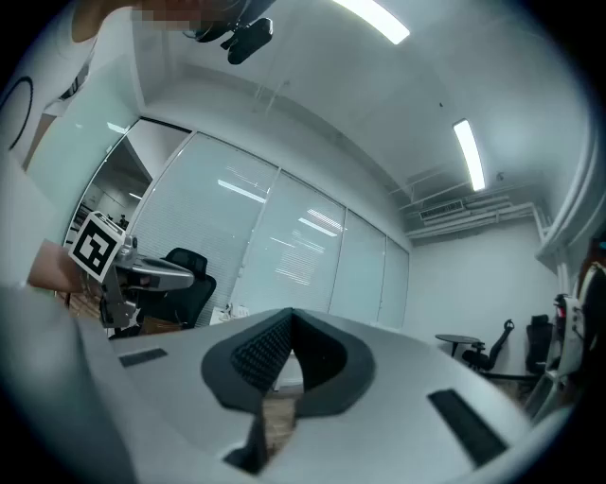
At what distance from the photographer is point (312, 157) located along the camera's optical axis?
5.945ft

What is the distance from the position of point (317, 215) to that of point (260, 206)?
2.244 ft

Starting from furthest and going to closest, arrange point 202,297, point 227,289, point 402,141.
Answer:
point 402,141
point 227,289
point 202,297

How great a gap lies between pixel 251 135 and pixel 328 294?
2.095m

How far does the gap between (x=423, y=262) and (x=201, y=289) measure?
3.761m

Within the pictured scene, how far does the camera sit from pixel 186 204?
105.4cm

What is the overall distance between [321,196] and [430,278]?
2.762m

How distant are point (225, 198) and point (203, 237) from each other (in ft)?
1.389

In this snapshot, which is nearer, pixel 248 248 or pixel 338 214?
pixel 248 248

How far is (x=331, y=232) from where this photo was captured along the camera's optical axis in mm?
1756

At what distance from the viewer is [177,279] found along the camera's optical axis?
0.180 meters

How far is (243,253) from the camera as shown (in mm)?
1241

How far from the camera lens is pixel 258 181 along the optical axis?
1410mm

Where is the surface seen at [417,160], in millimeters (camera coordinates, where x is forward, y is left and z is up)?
(1713, -1872, 1273)

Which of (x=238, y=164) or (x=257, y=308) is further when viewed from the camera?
(x=238, y=164)

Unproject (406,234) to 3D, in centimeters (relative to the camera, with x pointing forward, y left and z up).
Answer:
(272.5, -237.1, 11.4)

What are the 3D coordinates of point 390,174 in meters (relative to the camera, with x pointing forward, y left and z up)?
(2.155, -1.620, 1.169)

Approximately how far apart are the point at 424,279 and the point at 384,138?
8.990 ft

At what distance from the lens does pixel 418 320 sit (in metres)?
2.078

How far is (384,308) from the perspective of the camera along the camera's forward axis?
2.025 m

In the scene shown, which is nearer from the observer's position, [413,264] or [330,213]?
[330,213]

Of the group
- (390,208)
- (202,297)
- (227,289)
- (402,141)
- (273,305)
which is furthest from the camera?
(390,208)

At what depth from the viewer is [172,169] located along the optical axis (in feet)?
3.318
